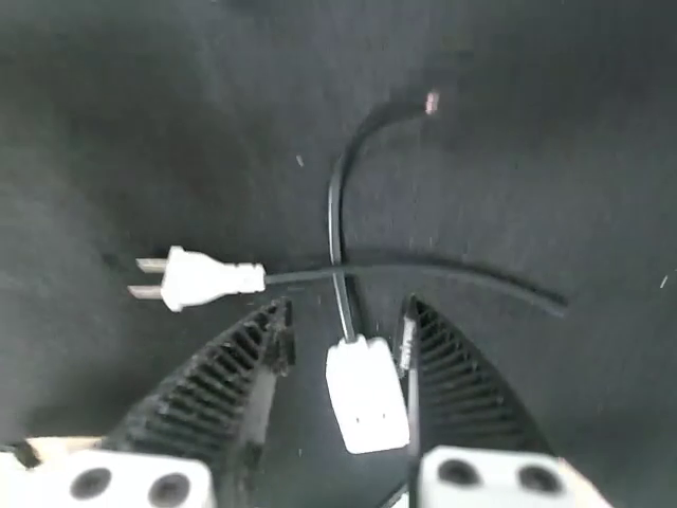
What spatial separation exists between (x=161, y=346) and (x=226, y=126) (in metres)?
0.111

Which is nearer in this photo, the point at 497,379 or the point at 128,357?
the point at 497,379

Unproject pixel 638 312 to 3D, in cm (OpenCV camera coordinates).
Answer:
(12.9, 2.8, 20.3)

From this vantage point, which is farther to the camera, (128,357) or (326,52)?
(128,357)

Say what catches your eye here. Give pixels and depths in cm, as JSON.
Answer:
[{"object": "small white socket block", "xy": [367, 395], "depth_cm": 20.7}, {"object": "two-prong plug", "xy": [202, 279], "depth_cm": 20.2}]

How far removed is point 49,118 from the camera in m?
0.182

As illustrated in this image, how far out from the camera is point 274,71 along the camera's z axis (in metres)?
0.170

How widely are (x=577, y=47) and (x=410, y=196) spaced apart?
7.4 centimetres

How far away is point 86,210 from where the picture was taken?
19.8 centimetres

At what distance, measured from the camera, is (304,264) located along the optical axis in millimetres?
203

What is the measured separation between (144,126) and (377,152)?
88mm

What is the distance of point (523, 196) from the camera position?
0.184 metres

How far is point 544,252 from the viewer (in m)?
0.194

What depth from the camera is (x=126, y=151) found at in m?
0.186

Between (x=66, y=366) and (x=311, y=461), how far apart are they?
0.132 meters

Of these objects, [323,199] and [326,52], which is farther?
[323,199]

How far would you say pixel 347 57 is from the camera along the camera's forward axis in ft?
0.547

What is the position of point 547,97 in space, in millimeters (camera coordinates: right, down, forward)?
(75, -52, 169)
